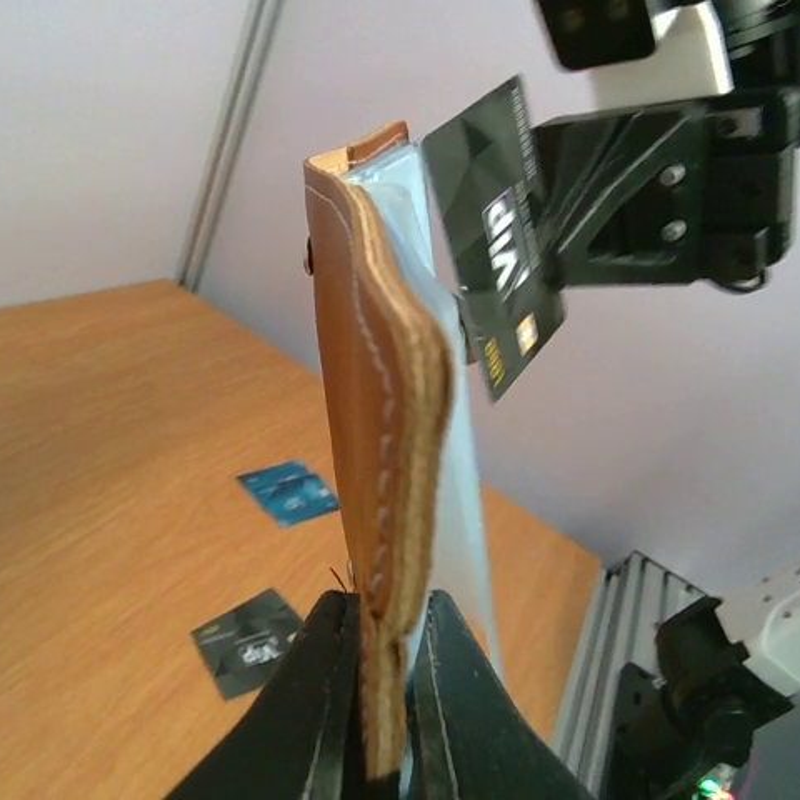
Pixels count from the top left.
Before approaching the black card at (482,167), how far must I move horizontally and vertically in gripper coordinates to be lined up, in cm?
right: 2.6 cm and up: 5.0 cm
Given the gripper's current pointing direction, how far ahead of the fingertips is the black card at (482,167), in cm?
12.1 cm
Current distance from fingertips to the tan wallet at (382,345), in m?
0.048 m
